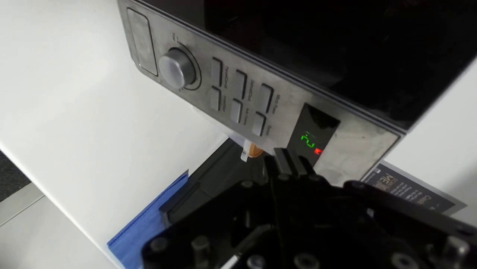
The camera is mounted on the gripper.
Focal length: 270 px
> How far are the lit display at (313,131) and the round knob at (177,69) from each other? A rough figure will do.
Approx. 12 cm.
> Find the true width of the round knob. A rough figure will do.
Approx. 3 cm.
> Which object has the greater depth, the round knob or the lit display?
The round knob.
